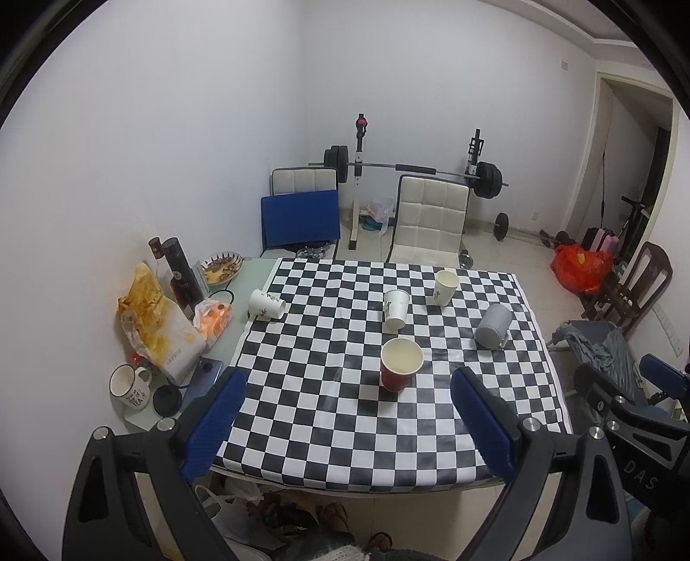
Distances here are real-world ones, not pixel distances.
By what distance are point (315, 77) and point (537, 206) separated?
264.1cm

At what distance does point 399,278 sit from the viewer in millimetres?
863

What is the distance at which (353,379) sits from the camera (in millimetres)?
598

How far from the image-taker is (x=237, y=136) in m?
0.990

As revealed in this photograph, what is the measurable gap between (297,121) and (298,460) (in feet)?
7.136

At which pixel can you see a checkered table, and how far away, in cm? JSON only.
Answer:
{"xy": [328, 414], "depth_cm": 53.4}

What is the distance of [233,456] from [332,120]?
7.931 ft

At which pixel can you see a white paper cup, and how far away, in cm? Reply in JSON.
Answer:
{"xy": [396, 310], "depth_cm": 68.5}

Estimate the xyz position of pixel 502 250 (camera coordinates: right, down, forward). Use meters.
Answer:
(1.590, -0.434, 2.351)

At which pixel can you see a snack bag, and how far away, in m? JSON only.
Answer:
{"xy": [160, 328], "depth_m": 0.539}

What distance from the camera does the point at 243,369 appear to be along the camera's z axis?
61.2 centimetres

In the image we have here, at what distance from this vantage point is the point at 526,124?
68.07 inches

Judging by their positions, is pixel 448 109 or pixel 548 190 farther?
pixel 548 190

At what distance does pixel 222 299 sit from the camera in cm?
79.5

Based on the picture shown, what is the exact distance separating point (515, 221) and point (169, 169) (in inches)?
123.02

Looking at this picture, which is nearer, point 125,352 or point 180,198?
point 125,352

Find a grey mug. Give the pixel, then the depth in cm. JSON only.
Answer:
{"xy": [494, 325], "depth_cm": 61.4}

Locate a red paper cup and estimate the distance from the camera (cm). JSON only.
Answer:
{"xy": [401, 364], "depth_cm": 52.3}

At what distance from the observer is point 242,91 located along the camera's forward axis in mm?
907

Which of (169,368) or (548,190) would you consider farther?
(548,190)

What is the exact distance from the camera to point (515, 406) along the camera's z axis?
51.9 centimetres

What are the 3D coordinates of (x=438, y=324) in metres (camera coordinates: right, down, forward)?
(0.261, 0.091, 0.720)
